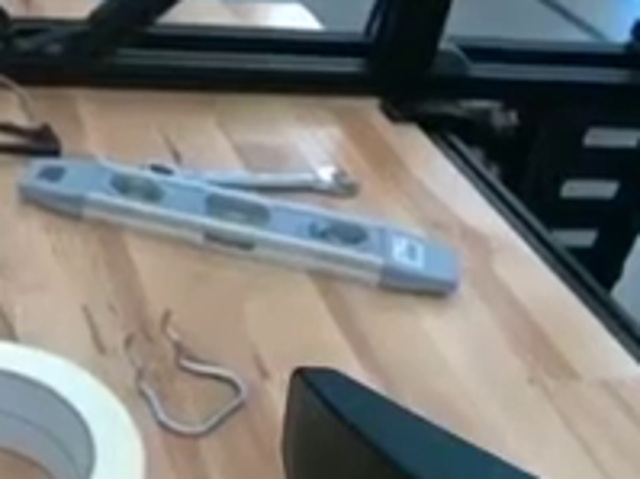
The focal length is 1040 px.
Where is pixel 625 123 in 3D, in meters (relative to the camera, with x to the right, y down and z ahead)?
(0.215, -0.085, 0.847)

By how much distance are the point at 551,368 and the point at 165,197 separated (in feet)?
0.663

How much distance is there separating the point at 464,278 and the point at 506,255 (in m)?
0.042

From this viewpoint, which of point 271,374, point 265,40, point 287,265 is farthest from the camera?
point 265,40

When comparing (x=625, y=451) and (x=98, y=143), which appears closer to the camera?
(x=625, y=451)

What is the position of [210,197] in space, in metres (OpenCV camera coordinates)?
(-0.059, -0.022, 0.559)

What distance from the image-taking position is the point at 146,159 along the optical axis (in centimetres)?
61.1

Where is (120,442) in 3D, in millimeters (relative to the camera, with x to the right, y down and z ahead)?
(-67, 69, 350)

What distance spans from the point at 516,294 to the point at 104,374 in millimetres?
234

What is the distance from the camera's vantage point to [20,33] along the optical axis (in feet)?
2.215

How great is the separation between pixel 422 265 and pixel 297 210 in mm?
70

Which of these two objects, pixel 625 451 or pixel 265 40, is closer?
pixel 625 451

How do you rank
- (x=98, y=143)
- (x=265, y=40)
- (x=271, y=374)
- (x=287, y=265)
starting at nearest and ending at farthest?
1. (x=271, y=374)
2. (x=287, y=265)
3. (x=98, y=143)
4. (x=265, y=40)

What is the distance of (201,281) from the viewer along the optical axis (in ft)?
1.686

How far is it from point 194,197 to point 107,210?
1.87 inches

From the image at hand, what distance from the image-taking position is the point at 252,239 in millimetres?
540

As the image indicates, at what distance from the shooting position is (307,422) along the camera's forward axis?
0.108 m

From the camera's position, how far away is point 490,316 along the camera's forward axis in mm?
550

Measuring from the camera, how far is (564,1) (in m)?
3.956

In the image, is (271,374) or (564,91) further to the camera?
(564,91)

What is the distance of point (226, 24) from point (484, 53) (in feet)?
0.629

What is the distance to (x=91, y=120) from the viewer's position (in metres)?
0.636

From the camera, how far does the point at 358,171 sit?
0.654 metres
